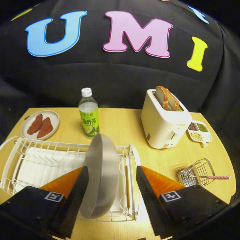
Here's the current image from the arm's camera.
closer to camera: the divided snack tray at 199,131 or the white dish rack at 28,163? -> the white dish rack
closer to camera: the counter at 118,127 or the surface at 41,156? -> the surface at 41,156
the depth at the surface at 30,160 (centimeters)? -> ~27.8 cm
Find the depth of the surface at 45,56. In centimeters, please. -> ~36.1 cm
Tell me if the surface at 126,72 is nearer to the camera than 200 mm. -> no
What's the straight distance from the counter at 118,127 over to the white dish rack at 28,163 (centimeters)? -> ~39.6 cm
